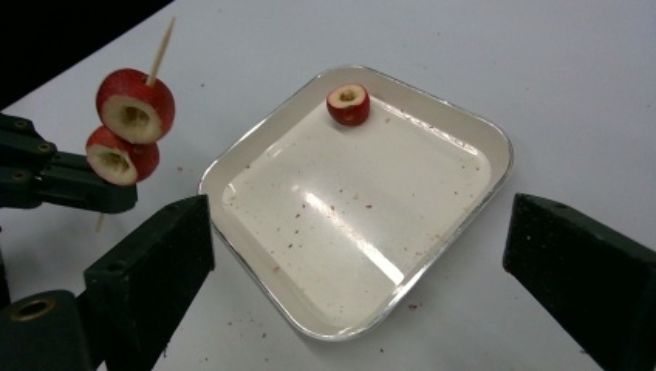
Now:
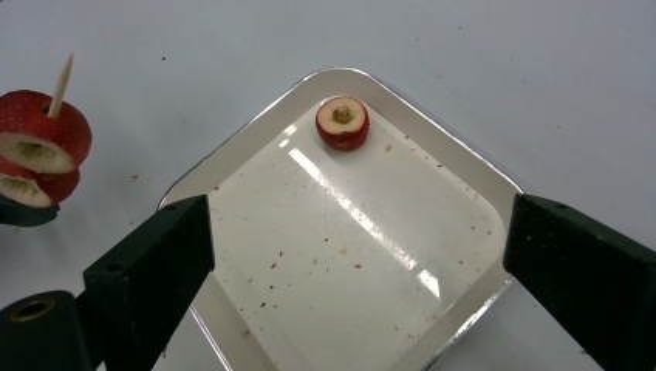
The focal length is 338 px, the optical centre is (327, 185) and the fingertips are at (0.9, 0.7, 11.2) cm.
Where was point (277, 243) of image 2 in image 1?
[300, 199]
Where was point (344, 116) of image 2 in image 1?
[348, 96]
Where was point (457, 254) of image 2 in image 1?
[451, 187]
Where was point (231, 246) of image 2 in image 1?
[261, 206]
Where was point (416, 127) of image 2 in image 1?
[409, 101]
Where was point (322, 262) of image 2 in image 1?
[338, 207]
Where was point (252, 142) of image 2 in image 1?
[276, 129]
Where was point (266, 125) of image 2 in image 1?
[287, 115]
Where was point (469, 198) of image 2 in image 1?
[458, 146]
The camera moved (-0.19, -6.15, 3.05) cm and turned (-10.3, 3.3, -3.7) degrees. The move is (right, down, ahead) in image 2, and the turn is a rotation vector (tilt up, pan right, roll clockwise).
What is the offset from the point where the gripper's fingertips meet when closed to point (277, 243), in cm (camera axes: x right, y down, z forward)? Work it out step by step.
In image 1: (300, 199)
Lens distortion: small
With the camera's turn undone = (300, 199) rotated by (10.3, -3.3, 3.7) degrees = (281, 135)
Parallax in y = 135 - 243 = -108 px
Pixels from centre = 135 - 185 = -50 px
Depth = (focal length × move down - pixels from centre × move ahead) / parallax = (338 × (-6.15) - (-50) × 3.05) / (-108) = (-2078.7 - (-152.5)) / (-108) = -1926.2 / (-108) = 17.8 cm
Right of the camera = (x - centre x) × depth / focal length = (277 - 327) × 17.8 / 338 = -2.6 cm
Down from the camera = (y - centre y) × depth / focal length = (243 - 185) × 17.8 / 338 = 3.1 cm
From the fingertips = (right, down, depth) - fingertips = (-2.6, 3.1, 17.8) - (0.9, 0.7, 11.2) = (-3.5, 2.4, 6.6) cm
Would closing now pinch that exact spot? no
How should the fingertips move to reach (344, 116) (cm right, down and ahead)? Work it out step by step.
In image 1: (348, 96)
Lens distortion: small
With the camera's turn undone = (348, 96) rotated by (10.3, -3.3, 3.7) degrees = (337, 28)
Parallax in y = 28 - 116 = -88 px
Pixels from centre = 28 - 185 = -157 px
Depth = (focal length × move down - pixels from centre × move ahead) / parallax = (338 × (-6.15) - (-157) × 3.05) / (-88) = (-2078.7 - (-478.85)) / (-88) = -1599.85 / (-88) = 18.2 cm
Right of the camera = (x - centre x) × depth / focal length = (344 - 327) × 18.2 / 338 = 0.9 cm
Down from the camera = (y - centre y) × depth / focal length = (116 - 185) × 18.2 / 338 = -3.7 cm
From the fingertips = (right, down, depth) - fingertips = (0.9, -3.7, 18.2) - (0.9, 0.7, 11.2) = (0.0, -4.4, 7.0) cm
Would closing now pinch that exact spot? no
